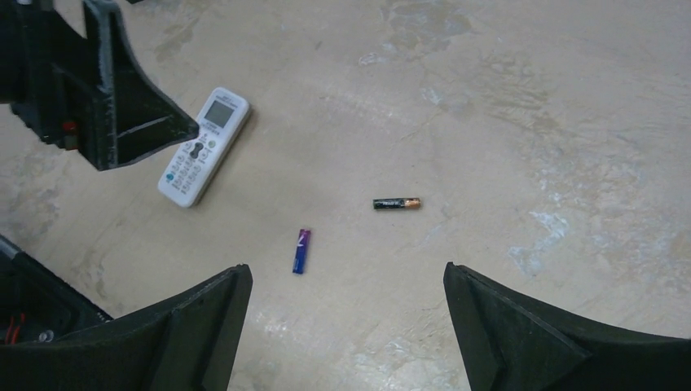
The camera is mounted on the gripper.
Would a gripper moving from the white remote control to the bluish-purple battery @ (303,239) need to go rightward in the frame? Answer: yes
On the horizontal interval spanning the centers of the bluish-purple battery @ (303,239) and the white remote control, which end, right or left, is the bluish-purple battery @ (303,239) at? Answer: right
